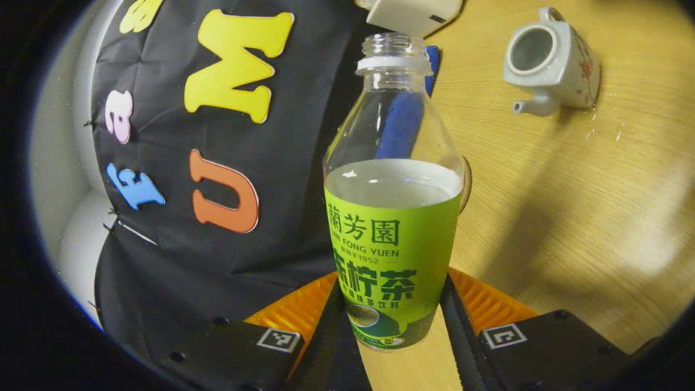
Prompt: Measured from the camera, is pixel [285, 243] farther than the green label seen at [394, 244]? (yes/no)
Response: Yes

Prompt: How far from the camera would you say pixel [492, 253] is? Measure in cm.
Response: Its depth is about 19.1 cm.

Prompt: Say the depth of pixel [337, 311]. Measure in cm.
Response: Around 11.4 cm.

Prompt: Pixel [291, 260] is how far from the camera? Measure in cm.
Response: It's about 82.4 cm away.

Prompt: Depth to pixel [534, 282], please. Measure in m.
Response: Close to 0.134 m.

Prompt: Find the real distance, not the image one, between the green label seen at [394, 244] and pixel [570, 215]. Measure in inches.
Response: roughly 5.6 in

